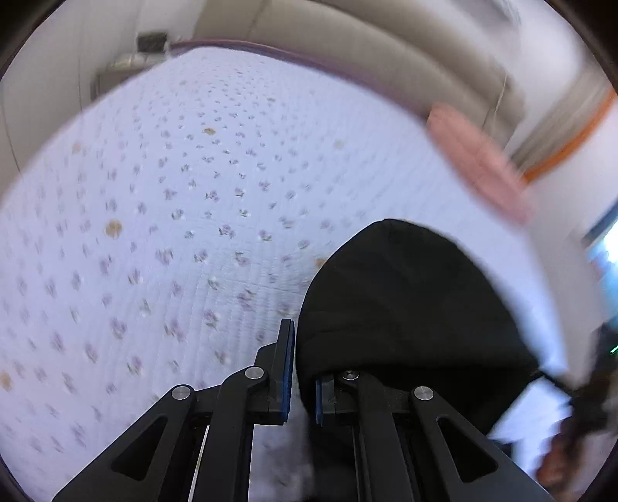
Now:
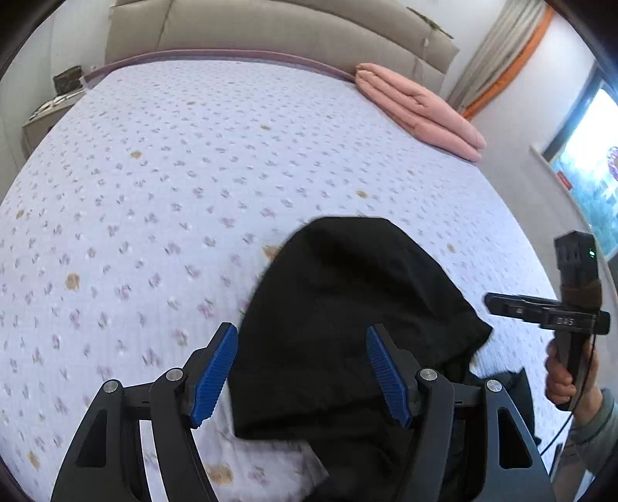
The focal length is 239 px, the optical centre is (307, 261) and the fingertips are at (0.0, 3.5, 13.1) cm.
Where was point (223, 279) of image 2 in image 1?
[270, 276]
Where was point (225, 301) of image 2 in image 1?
[266, 297]
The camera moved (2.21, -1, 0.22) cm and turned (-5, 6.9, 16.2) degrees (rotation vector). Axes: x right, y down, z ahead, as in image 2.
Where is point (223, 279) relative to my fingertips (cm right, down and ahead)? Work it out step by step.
Match in image 1: (270, 276)
Lens distortion: too large to triangulate
Depth ≈ 23.6 cm
Right of the camera ≈ -8.7 cm
Down from the camera ≈ 1.9 cm
Offset = (right, down, depth) - fingertips = (-8.7, 1.9, 23.6) - (0.0, 3.5, 13.1) = (-8.7, -1.6, 10.5) cm
Between the fingers? no
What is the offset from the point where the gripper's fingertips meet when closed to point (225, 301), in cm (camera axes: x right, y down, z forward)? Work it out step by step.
Match in image 1: (266, 297)
Lens distortion: too large to triangulate
Depth ≈ 22.4 cm
Right of the camera ≈ -8.1 cm
Down from the camera ≈ 4.0 cm
Offset = (right, down, depth) - fingertips = (-8.1, 4.0, 22.4) - (0.0, 3.5, 13.1) = (-8.1, 0.5, 9.3) cm
Between the fingers? no
